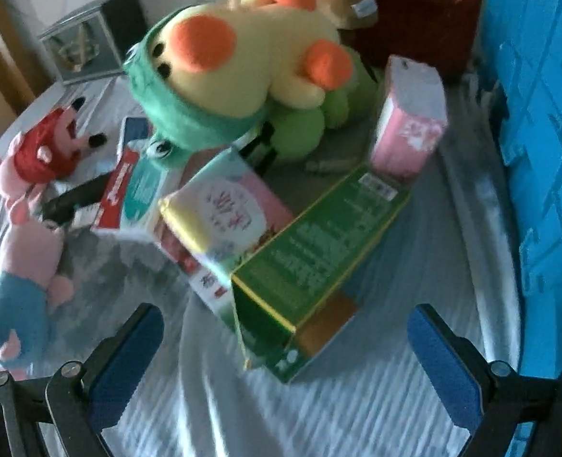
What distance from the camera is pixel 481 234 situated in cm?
23.2

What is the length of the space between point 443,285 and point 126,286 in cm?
28.9

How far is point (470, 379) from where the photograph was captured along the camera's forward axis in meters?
0.06

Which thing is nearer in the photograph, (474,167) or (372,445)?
(372,445)

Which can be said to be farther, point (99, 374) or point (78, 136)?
point (78, 136)

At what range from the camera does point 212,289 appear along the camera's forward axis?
0.23m

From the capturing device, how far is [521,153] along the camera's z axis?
179 millimetres

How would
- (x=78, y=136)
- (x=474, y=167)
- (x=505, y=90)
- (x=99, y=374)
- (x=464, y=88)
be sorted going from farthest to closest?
(x=78, y=136) > (x=464, y=88) > (x=474, y=167) > (x=505, y=90) > (x=99, y=374)

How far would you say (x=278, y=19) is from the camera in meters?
0.17

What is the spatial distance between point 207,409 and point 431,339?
0.605ft

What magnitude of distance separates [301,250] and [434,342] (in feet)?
0.34

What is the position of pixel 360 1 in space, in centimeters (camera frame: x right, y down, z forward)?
(6.8, -19.7, 19.7)

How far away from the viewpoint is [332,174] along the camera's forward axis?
0.29 metres

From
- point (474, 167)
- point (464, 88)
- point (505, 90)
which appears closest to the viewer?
point (505, 90)

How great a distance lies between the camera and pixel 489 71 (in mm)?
246

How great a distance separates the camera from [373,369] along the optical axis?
0.657 feet

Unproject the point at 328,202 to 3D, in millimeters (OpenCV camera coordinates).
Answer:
(33, -18, 202)

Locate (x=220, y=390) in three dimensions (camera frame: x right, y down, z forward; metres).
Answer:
(-0.048, 0.126, 0.204)

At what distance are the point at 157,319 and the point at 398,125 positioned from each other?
0.611 feet

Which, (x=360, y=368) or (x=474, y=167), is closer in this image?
(x=360, y=368)

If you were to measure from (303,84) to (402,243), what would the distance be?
15.8 centimetres

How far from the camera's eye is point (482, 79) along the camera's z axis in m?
0.28

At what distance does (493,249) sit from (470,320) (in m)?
0.07
